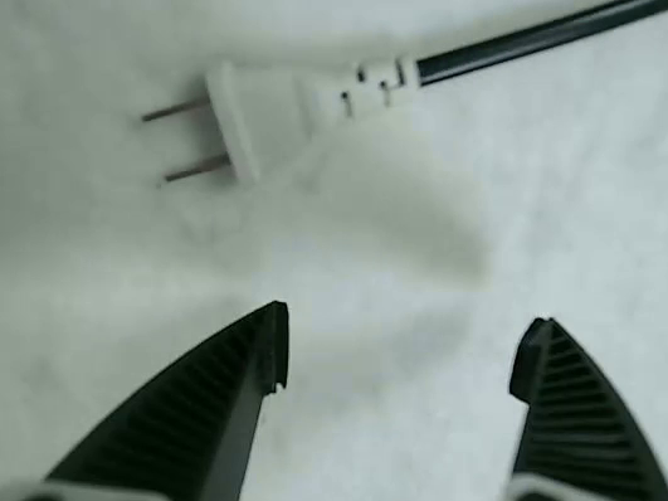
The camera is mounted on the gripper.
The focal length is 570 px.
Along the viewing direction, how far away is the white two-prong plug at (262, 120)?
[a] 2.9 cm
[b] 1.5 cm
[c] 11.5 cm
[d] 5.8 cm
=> [c]
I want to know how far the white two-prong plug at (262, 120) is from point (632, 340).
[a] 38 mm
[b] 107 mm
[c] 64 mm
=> [b]
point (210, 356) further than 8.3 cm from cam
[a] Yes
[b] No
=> [a]
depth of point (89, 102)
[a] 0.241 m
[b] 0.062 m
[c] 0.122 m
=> [c]
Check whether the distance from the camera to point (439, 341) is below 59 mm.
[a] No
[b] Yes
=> [a]
